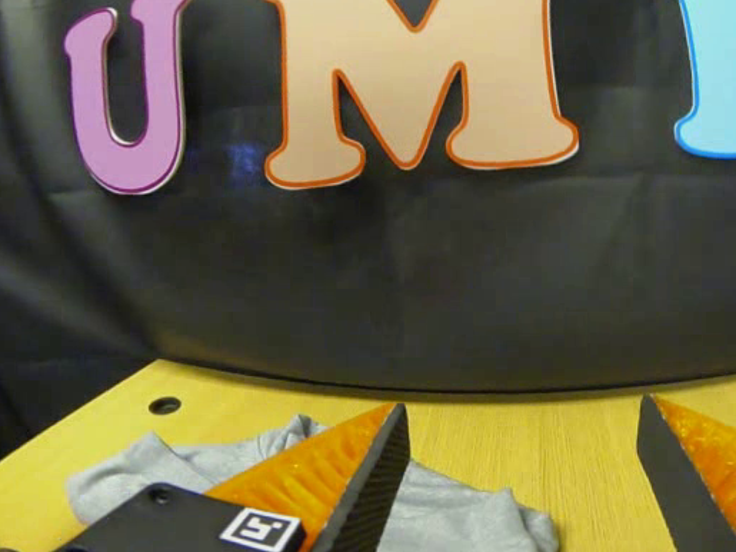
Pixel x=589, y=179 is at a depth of 0.456 metres.
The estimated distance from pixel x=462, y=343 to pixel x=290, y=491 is 0.487 metres.
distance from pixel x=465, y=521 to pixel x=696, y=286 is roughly 0.406 metres
